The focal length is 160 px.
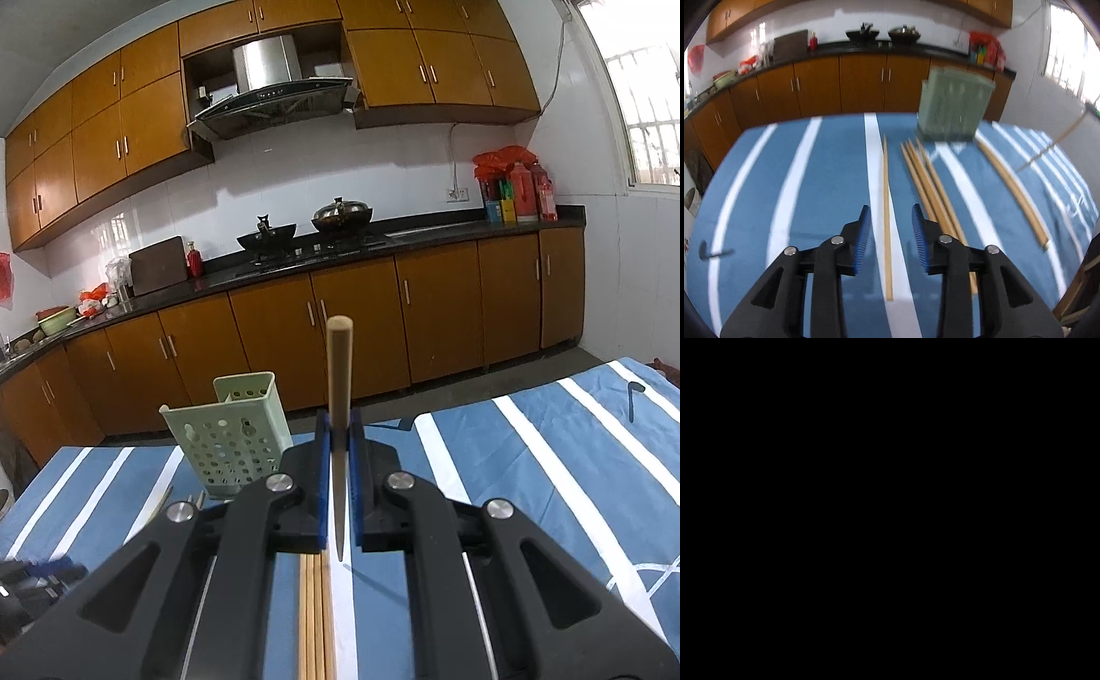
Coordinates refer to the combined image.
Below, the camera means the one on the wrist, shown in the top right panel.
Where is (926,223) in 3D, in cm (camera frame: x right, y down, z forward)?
(2.2, 3.4, 9.6)

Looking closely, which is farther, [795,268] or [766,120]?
[766,120]

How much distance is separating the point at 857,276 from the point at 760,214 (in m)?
0.158

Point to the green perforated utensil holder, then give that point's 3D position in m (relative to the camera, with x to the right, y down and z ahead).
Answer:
(954,107), at (0.113, -0.110, 0.255)

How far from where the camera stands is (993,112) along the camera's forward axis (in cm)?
163.5

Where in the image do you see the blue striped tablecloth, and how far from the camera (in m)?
(830, 182), 0.219 m

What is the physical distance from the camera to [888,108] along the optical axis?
1.403 metres

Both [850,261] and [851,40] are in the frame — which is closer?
[850,261]

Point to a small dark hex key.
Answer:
(705,256)

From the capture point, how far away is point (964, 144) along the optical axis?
32.2 centimetres

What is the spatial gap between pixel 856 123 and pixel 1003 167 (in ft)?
1.088

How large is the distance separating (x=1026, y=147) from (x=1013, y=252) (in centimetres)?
37.6

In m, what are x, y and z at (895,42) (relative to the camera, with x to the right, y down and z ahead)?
(0.042, -1.212, 1.193)

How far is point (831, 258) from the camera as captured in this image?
6.3 cm

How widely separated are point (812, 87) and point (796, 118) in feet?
1.106

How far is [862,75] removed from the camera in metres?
1.140

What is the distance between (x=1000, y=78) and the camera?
4.255 feet

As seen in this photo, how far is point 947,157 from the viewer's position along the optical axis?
0.928 ft

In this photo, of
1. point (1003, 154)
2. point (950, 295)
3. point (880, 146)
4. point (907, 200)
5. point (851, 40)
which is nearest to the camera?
point (950, 295)

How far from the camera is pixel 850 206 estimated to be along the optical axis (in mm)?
194

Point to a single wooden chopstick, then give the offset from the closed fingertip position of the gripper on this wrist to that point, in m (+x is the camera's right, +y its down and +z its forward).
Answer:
[885, 169], offset (-0.009, -0.034, 0.114)
